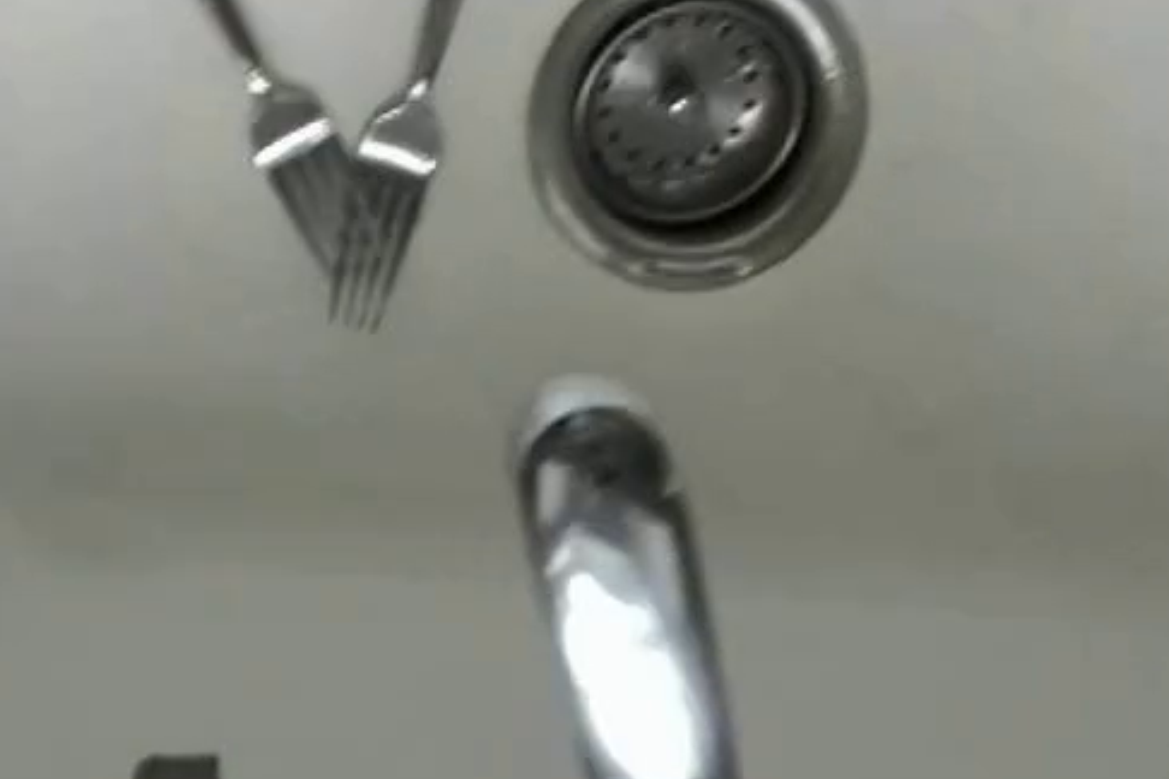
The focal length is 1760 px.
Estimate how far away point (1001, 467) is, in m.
0.642
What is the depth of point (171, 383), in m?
0.626
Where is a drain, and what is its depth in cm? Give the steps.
Location: (696, 94)
Endpoints: (530, 116), (867, 116)
Size in pixels = 867 - 530 = 337 px
Real size ≈ 11.5 cm
Depth = focal length · real size / size in pixels = 1760 · 11.5 / 337 = 60.1 cm
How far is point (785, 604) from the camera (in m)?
0.662
